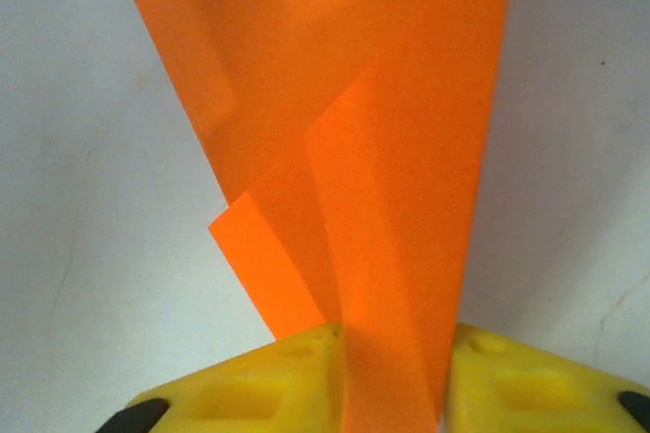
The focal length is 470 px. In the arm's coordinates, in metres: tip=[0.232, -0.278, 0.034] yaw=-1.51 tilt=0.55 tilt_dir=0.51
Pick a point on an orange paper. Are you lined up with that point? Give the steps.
Orange paper: pixel (324, 19)
Where the gripper would land: (392, 347)
Offset right in the picture ≈ -0.020 m
Offset up in the picture ≈ 0.073 m
Picture right, in the arm's axes = (cos(yaw), sin(yaw)) = (cos(-1.51), sin(-1.51)) = (0.061, -0.998)
Picture up, in the arm's axes = (-sin(yaw), cos(yaw)) = (0.998, 0.061)
Move = offset right × picture right + offset up × picture up = -0.020 × (0.061, -0.998) + 0.073 × (0.998, 0.061) = (0.072, 0.024) m
Goal = tip + move = (0.232, -0.278) + (0.072, 0.024) = (0.304, -0.254) m
Distance to move = √(0.072² + 0.024²) = 0.076 m
Lined up (within 0.02 m)? 0.076 ≥ 0.02, so no
